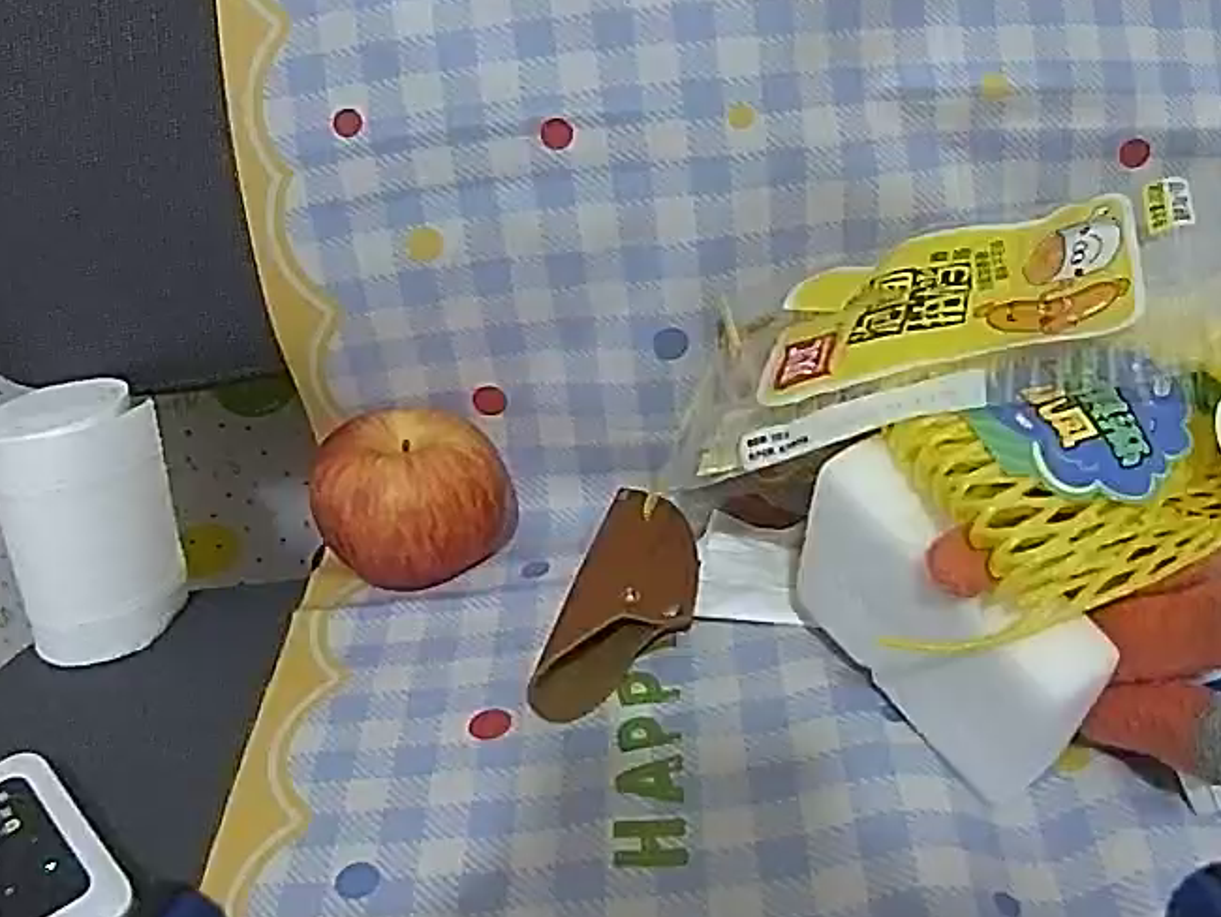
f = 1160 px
**Question:** After rotating the image a quarter turn to the right, would the white block located at (996, 709) sit below or above the red apple?
**Answer:** below

**Question:** To centre the red apple in view, should the wrist camera pan left or right?
**Answer:** left

**Question:** The white block located at (996, 709) lands on which side, right or left, if the image is flipped top-to-bottom?
**Answer:** right

